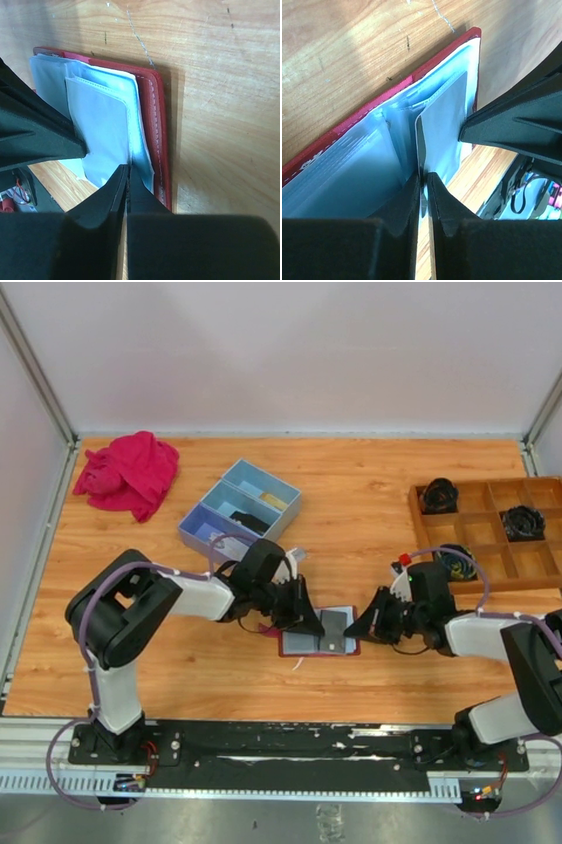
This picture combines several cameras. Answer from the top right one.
Q1. Does the spot at pixel (x=318, y=158) lie farther from the camera than the spot at pixel (x=497, y=38)?
A1. No.

Q2. What's the distance to the spot at pixel (x=341, y=177) from the camera position? In centimetres, please. Reply in plain English.
A2. It's roughly 11.2 cm from the lens.

Q3. From where this photo was taken, how far away is the thin grey credit card seen at (x=440, y=125)? In centimetres, please. Reply in plain English.
A3. Estimated at 14.9 cm.

Q4. distance camera the spot at pixel (x=553, y=243)
In centimetres, please. Reply in plain English.
A4. Roughly 3.1 cm from the viewpoint.

Q5. Compared with the spot at pixel (x=499, y=187), is the spot at pixel (x=317, y=19) closer to the camera?
A5. Yes.

